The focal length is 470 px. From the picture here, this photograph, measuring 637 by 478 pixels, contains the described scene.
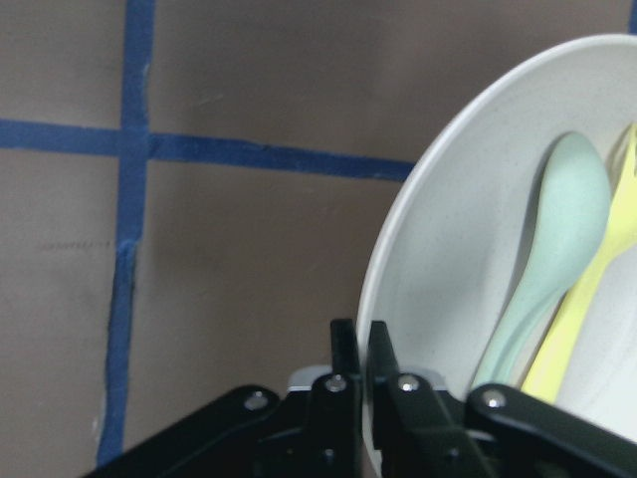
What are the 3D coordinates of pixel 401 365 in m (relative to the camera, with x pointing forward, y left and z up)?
(0.123, -0.020, -0.034)

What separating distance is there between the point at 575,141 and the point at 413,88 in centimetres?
7.1

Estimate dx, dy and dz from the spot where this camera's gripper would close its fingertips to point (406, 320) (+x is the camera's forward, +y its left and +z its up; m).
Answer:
(0.013, -0.018, 0.008)

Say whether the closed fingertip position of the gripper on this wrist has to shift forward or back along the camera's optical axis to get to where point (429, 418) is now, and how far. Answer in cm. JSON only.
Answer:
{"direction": "back", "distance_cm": 6.4}

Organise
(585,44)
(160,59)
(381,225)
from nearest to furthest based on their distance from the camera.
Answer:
(585,44) → (160,59) → (381,225)

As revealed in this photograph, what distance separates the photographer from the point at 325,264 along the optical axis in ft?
0.684

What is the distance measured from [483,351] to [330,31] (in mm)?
145

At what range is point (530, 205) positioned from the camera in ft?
0.595

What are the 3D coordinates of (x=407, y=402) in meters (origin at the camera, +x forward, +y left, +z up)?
(0.104, -0.018, -0.037)

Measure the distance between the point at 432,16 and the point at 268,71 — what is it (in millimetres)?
79

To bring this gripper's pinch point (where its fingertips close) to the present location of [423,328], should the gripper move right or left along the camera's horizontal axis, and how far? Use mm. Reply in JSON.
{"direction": "right", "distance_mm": 25}

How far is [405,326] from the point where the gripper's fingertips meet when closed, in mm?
23

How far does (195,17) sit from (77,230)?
0.298ft

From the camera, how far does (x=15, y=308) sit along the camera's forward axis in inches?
6.68

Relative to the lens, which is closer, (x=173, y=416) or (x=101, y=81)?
(x=101, y=81)

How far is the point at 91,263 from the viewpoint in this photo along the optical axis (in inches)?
6.92

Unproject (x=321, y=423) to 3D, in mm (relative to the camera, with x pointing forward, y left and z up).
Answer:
(92, 1, -37)

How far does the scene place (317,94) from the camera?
19.4 centimetres

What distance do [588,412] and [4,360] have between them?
0.829ft

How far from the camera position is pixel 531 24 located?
0.224m

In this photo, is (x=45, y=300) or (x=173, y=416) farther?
(x=173, y=416)

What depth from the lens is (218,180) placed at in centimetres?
18.7

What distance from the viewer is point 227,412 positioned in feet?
0.332

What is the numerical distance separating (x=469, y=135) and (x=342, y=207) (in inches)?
2.73

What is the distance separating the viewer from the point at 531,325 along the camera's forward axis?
19.1cm

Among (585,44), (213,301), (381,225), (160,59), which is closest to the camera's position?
(585,44)

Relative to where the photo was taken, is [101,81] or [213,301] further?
[213,301]
